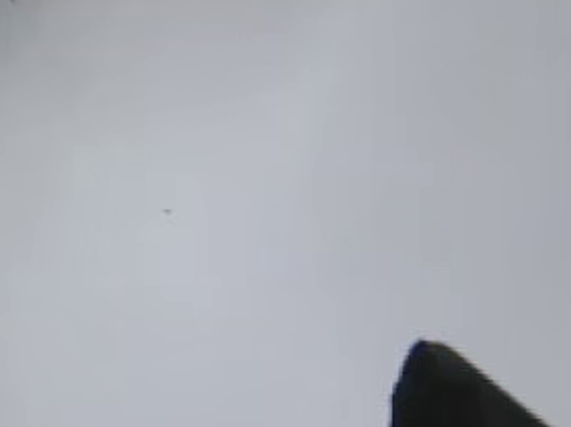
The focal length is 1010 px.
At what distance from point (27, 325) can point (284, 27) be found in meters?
0.115

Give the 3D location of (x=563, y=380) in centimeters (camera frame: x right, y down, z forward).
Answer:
(7.8, 4.7, 29.9)

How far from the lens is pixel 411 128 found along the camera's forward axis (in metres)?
0.292

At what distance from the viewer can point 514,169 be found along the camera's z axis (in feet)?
0.963

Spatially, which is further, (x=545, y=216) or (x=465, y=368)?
(x=545, y=216)

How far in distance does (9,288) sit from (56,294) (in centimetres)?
1.4

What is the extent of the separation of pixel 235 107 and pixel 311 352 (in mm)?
74

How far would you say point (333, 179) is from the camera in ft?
0.960

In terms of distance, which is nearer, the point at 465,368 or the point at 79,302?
the point at 465,368

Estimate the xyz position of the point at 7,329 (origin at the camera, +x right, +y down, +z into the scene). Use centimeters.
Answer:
(-8.3, 3.5, 29.4)

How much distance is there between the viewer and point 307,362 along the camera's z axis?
0.974 feet

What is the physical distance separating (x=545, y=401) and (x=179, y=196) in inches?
4.69

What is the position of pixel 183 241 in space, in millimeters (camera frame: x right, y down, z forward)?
(-30, 8, 293)

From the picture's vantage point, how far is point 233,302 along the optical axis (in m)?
0.295

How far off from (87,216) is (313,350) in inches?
3.02

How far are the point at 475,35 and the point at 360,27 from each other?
0.031m

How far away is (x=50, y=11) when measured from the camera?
28.6 cm

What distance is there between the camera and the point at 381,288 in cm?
29.5

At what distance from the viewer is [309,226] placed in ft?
0.963

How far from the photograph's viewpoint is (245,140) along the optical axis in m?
0.291

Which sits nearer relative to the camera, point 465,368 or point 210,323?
point 465,368
